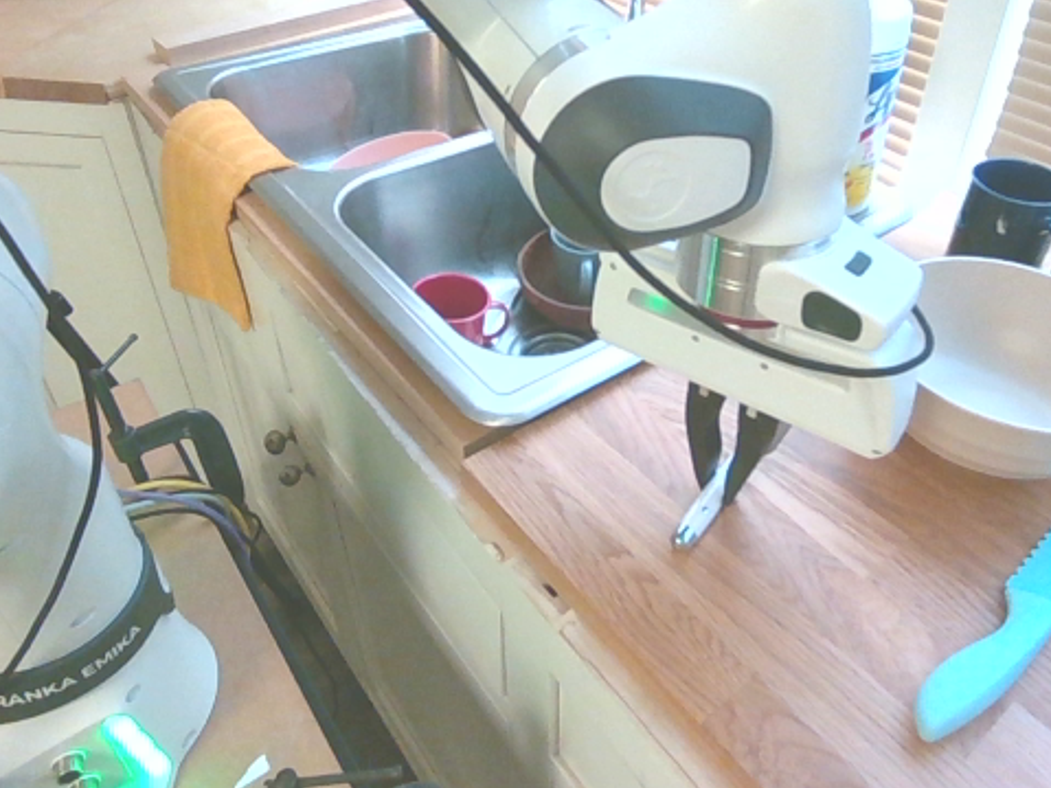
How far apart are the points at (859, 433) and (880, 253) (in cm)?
9.8
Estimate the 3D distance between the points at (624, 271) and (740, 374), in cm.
9.2
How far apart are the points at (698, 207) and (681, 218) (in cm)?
0.9
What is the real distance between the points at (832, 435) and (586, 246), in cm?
19.2
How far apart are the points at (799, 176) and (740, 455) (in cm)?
20.8
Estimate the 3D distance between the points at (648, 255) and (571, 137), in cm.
16.4
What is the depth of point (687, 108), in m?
0.362
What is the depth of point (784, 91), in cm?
38.4
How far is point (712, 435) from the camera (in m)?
0.553
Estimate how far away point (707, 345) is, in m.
0.511
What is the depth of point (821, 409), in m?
0.478
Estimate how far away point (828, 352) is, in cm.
44.7
